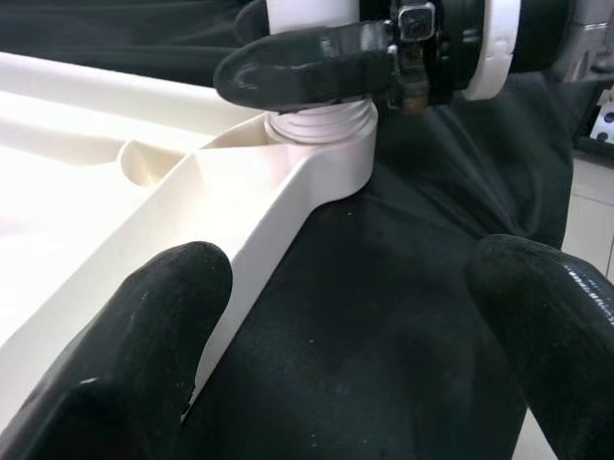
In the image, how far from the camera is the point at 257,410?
146 mm

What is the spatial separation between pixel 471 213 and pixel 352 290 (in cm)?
8.1

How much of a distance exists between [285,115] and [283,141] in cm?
1.3

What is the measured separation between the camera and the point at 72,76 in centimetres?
24.3

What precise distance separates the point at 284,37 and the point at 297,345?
0.380ft

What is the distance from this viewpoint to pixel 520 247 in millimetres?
83

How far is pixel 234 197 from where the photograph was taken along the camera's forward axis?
0.649ft

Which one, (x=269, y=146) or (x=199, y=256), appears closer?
(x=199, y=256)

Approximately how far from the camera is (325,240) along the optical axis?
20.3cm

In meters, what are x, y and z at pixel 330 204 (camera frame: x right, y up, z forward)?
(0.013, 0.014, 0.221)

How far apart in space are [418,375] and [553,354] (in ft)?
0.307

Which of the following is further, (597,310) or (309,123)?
(309,123)

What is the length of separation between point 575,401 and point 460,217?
0.153 meters

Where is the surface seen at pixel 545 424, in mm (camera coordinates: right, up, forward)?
(42, -35, 72)

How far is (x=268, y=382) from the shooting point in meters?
0.154

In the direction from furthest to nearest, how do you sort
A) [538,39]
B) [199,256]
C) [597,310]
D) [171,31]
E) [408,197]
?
[171,31]
[408,197]
[538,39]
[199,256]
[597,310]

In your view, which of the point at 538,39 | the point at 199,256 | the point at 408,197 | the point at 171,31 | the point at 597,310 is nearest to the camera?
the point at 597,310

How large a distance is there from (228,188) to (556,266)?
15.1 centimetres

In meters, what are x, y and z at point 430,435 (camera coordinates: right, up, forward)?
(0.044, -0.073, 0.143)

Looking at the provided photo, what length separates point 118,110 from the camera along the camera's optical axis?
0.803ft

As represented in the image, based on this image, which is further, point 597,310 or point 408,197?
point 408,197

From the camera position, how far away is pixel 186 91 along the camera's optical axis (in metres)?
0.222

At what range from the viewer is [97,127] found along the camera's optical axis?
238 mm
